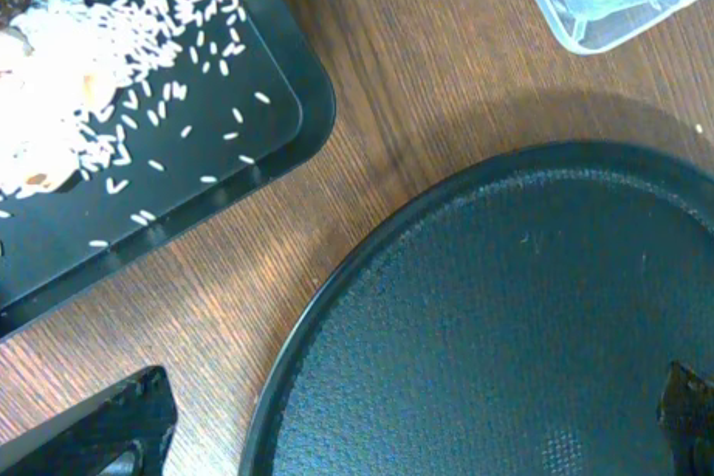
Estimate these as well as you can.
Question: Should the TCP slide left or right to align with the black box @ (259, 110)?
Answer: left

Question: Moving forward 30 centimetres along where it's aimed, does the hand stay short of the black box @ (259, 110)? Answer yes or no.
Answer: no

